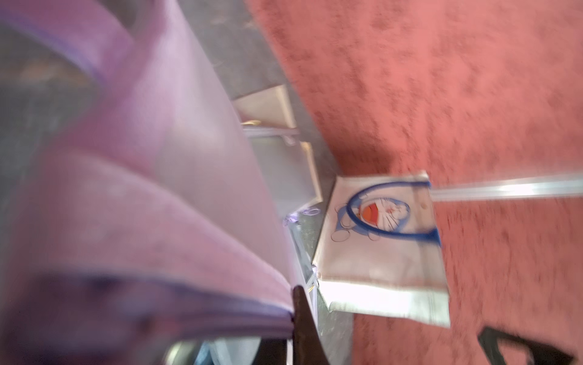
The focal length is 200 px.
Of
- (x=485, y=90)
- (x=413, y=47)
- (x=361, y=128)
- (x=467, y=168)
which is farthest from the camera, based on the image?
(x=467, y=168)

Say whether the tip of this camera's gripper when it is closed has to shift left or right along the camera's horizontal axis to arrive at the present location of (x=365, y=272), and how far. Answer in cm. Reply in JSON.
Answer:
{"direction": "right", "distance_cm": 14.7}

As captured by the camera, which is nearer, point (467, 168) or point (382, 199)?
point (382, 199)

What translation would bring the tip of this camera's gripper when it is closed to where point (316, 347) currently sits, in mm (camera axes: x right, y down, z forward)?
(8, -3, -33)

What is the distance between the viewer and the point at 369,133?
0.560m

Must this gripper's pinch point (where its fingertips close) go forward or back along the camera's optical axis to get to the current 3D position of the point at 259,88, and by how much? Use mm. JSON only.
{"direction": "forward", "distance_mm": 232}

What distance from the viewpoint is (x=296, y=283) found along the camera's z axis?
0.310m

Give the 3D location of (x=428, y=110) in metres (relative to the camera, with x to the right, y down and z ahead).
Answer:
(0.317, -0.150, 0.463)

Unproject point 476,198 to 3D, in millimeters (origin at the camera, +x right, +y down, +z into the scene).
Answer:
(648, 57, 704)

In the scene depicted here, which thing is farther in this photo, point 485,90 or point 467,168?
point 467,168

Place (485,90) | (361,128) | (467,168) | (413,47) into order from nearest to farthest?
(413,47) → (485,90) → (361,128) → (467,168)

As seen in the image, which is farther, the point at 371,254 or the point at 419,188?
the point at 419,188

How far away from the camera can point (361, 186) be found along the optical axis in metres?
0.570

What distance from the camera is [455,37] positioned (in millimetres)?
336

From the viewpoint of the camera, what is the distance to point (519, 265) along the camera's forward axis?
1.944ft

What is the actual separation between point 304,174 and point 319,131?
23.1 cm

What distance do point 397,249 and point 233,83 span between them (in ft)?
1.296

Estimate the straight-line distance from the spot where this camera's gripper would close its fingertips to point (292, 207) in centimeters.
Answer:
22.6

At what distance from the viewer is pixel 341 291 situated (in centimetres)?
47.4

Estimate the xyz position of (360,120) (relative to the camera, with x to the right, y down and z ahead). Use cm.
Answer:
(18.3, -14.5, 53.0)

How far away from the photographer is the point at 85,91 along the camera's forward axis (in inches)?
5.65

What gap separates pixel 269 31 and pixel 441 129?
452 millimetres

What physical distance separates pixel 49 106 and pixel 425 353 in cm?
89.8

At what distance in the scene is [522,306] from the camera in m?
0.555

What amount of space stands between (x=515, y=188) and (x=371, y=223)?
1.865ft

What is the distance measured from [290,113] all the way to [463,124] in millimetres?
413

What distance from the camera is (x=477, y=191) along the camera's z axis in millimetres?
697
